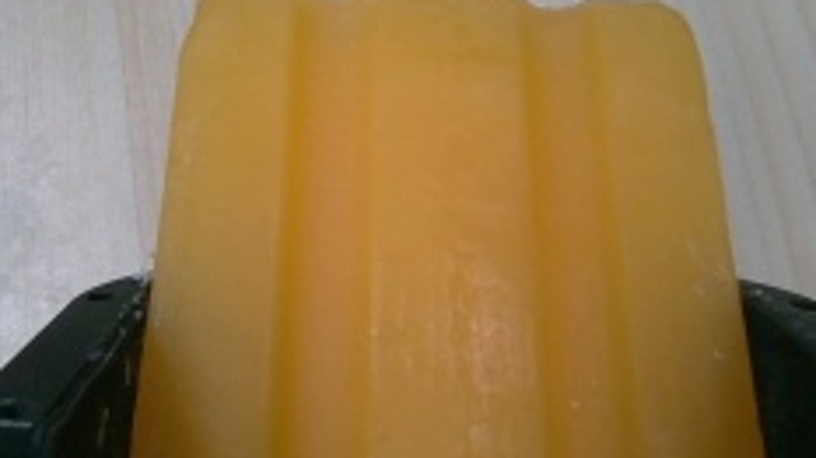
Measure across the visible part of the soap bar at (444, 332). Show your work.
Physical size ~ 6.6 cm
Opposite edges: (148, 332), (740, 332)
Apparent size = 740 - 148 = 592 px
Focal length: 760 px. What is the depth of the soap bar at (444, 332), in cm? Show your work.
Depth = focal length * physical size / apparent size = 760 * 6.6 / 592 = 8.5 cm
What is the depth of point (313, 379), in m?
0.082
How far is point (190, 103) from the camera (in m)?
0.093
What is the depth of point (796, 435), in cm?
7.8
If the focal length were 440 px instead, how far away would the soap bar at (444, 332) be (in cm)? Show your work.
Depth = focal length * physical size / apparent size = 440 * 6.6 / 592 = 4.9 cm
